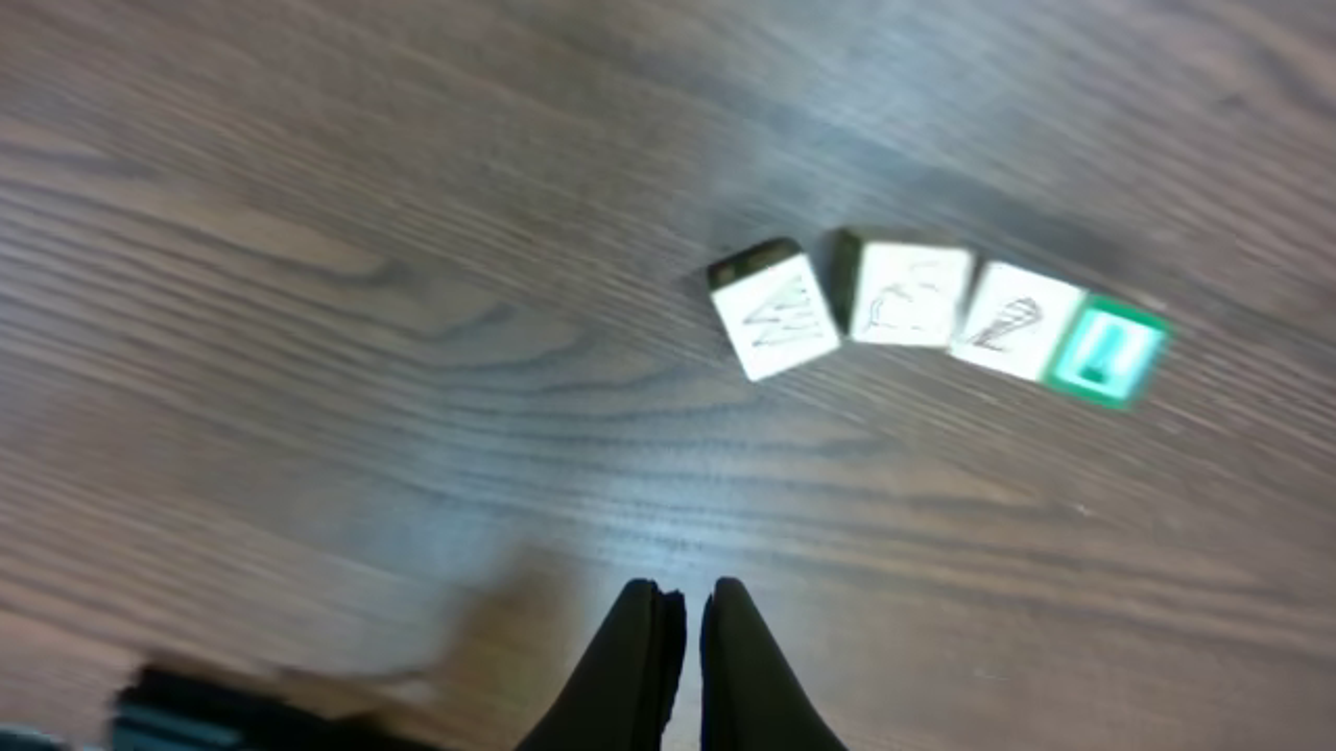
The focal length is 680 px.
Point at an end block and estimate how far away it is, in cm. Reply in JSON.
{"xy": [777, 313], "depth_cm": 19.8}
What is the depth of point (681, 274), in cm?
22.4
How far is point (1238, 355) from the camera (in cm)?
23.2
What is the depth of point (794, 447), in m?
0.245
